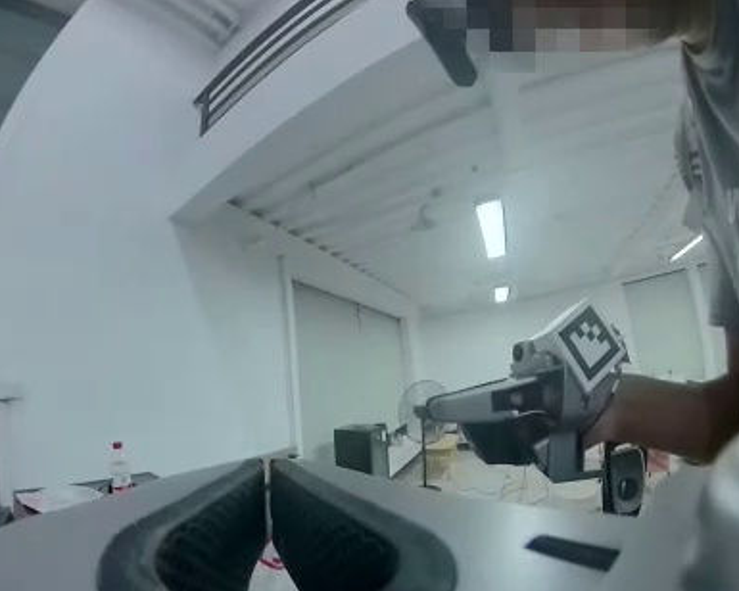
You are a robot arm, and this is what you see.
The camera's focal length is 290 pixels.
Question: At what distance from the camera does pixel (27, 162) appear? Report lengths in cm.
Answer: 75.9 cm.

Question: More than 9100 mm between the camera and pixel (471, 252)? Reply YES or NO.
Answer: NO.

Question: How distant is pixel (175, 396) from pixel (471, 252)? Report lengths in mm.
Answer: 3474 mm.

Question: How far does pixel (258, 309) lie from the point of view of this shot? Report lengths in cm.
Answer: 214.6 cm.

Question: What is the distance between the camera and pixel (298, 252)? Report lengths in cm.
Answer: 278.0 cm.

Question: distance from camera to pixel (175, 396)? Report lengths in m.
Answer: 1.338 m.

